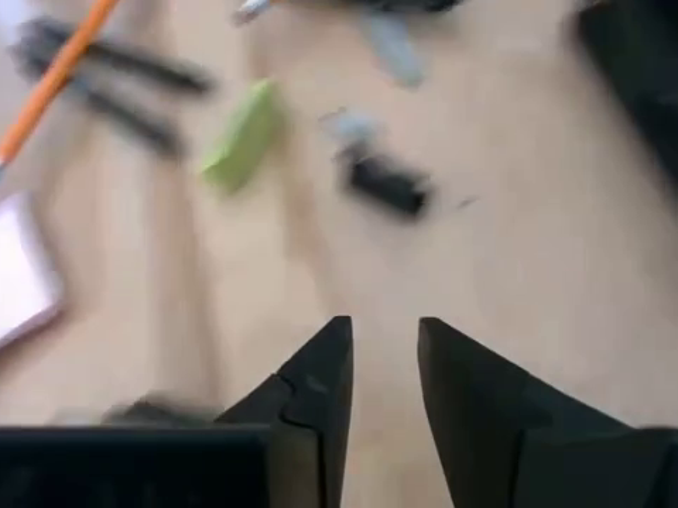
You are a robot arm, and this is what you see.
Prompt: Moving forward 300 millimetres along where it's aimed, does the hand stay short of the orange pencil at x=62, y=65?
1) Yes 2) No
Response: 2)

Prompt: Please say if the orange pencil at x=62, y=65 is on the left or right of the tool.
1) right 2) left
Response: 2)

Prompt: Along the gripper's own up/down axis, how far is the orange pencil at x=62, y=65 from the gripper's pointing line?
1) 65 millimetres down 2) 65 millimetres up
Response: 2)

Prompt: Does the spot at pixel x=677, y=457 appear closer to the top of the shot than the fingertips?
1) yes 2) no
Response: 2)

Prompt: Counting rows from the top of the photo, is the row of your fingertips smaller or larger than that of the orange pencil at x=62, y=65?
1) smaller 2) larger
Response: 2)

